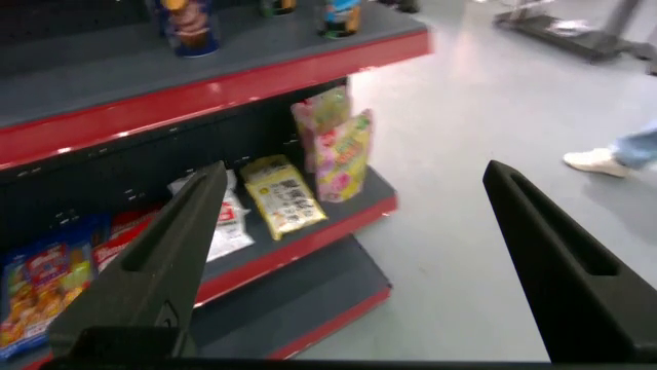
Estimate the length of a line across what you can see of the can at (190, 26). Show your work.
Real size ≈ 6.3 cm
Edge pixels: (166, 30), (214, 23)
Apparent size = √((214 − 166)² + (30 − 23)²) = 49 px
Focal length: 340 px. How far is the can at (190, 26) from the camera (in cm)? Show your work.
Depth = focal length × real size / apparent size = 340 × 6.3 / 49 = 43.7 cm
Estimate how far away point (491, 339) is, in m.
1.089
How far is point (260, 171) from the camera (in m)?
0.887
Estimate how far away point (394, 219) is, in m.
1.442
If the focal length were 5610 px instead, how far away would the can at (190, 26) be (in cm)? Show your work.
Depth = focal length × real size / apparent size = 5610 × 6.3 / 49 = 721.3 cm
